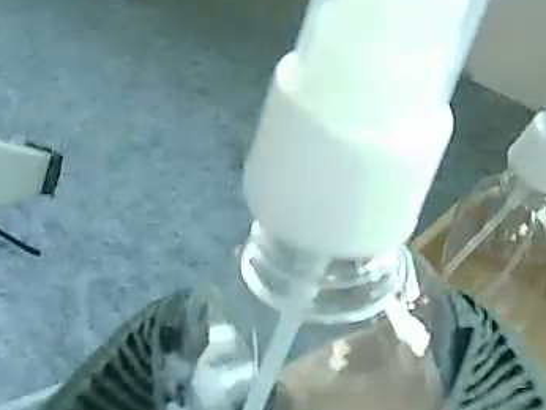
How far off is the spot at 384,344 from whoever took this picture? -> 99mm.
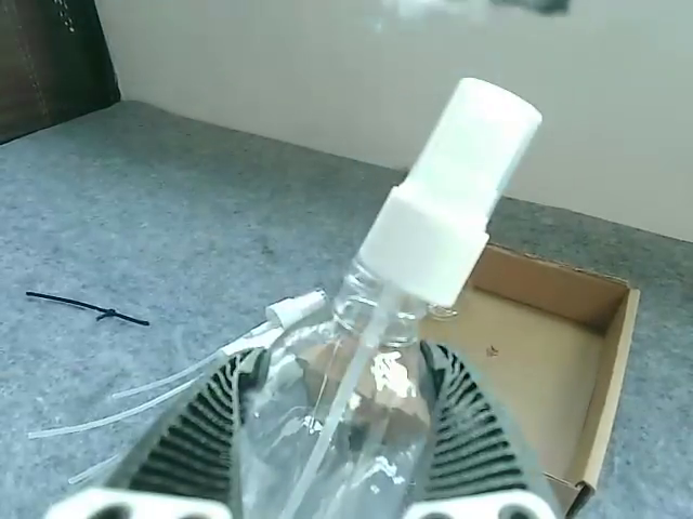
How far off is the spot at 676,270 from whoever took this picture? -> 388mm.
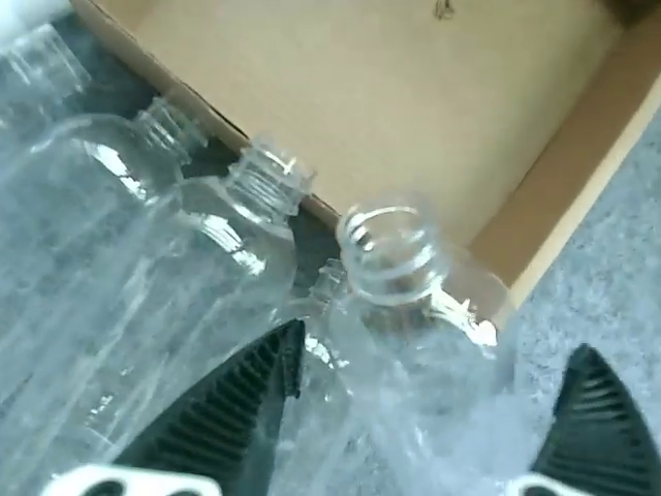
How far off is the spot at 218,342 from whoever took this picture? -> 152mm.
